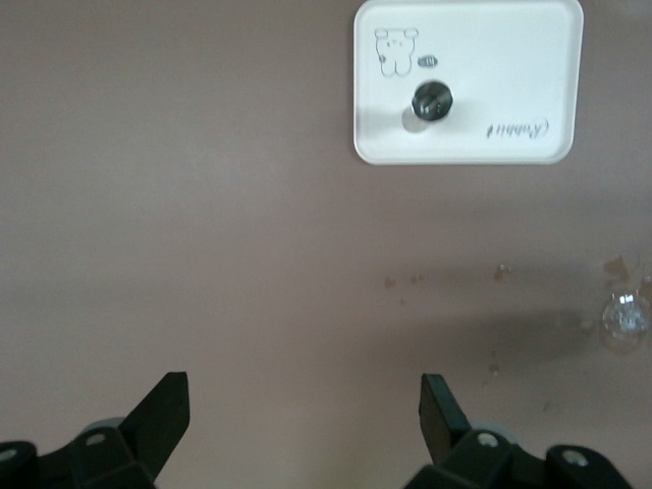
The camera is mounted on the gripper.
The tray near column 478, row 42 is at a depth of 54 cm.
As the crow flies, pixel column 346, row 91 to pixel column 571, row 254 is 41 cm.
Along the camera's viewing axis, pixel column 96, row 463 is 10 cm out.
From the viewpoint of this photo, pixel column 490, row 257 is 59 cm away.
From the lens, pixel column 571, row 254 is about 59 cm away.
The z-distance from the camera to pixel column 41, row 365 is 64 cm.
